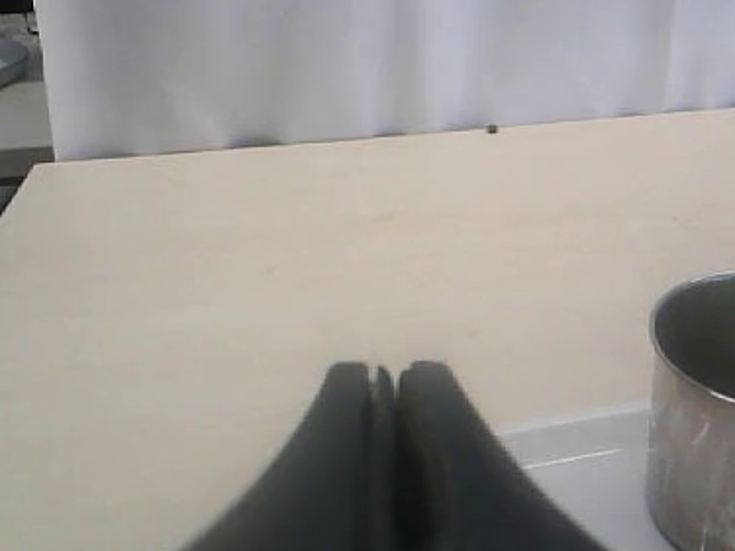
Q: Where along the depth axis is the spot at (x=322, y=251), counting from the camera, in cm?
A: 56.0 cm
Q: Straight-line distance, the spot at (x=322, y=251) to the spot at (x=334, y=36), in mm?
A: 171 mm
